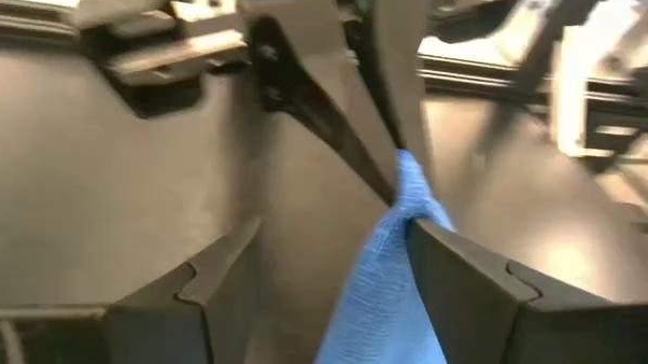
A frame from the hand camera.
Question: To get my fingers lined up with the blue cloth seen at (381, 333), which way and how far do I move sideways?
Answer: For the blue cloth seen at (381, 333): 1.5 cm right.

